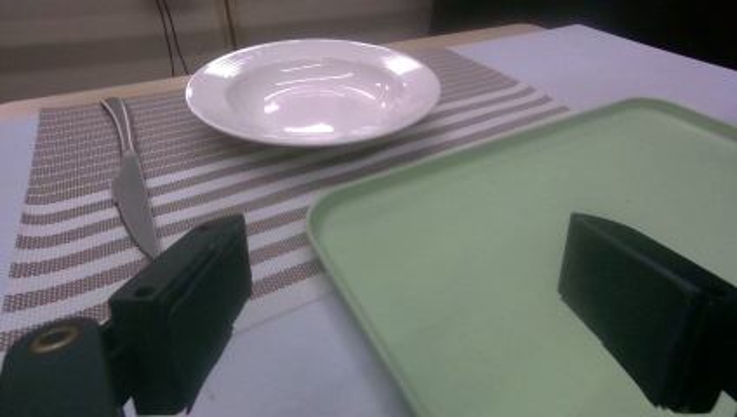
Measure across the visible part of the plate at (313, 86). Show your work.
True size ≈ 20.3 cm
Opposite edges: (186, 92), (438, 92)
Size in the image = 438 - 186 = 252 px
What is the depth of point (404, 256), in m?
0.217
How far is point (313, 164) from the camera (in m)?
0.286
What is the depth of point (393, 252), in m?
0.219
